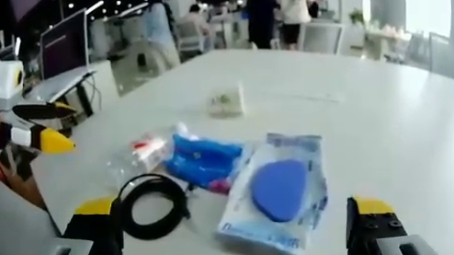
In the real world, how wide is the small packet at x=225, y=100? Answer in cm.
around 8.2 centimeters
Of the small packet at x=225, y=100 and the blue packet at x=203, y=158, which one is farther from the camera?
the small packet
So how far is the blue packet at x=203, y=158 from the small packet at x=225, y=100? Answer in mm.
around 159 millimeters
